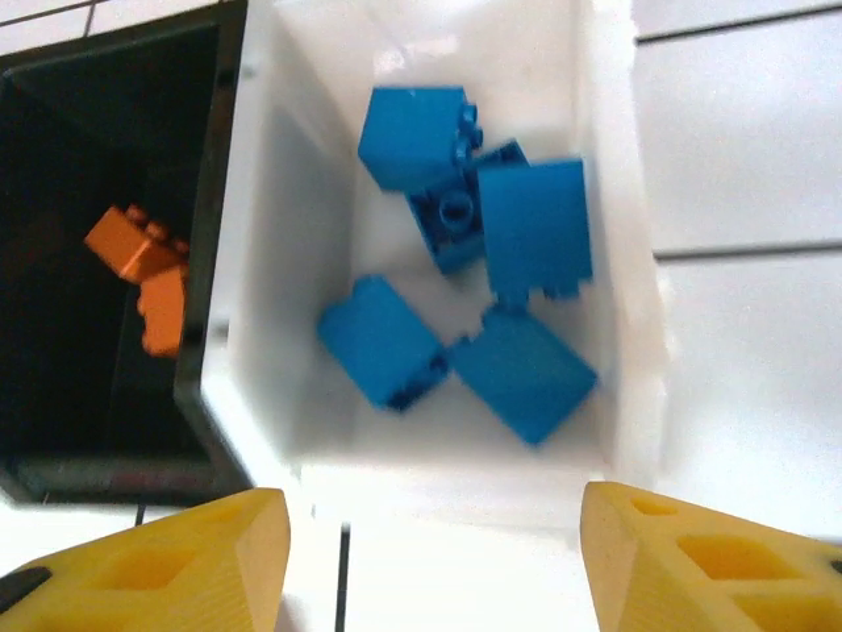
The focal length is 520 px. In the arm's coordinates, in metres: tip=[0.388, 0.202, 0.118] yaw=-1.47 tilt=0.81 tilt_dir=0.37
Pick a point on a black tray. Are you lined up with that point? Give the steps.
Black tray: pixel (79, 382)
Going straight down, the gripper lands at: (491, 503)
Offset right in the image ≈ -0.184 m
Offset up in the image ≈ 0.051 m
Image right, in the arm's axes = (cos(yaw), sin(yaw)) = (cos(-1.47), sin(-1.47)) = (0.101, -0.995)
Image up, in the arm's axes = (-sin(yaw), cos(yaw)) = (0.995, 0.101)
Move = offset right × image right + offset up × image up = -0.184 × (0.101, -0.995) + 0.051 × (0.995, 0.101) = (0.032, 0.188) m
New position = tip + move = (0.388, 0.202) + (0.032, 0.188) = (0.420, 0.390) m
Distance to move = √(0.032² + 0.188²) = 0.191 m
Lined up (within 0.02 m)? 0.191 ≥ 0.02, so no
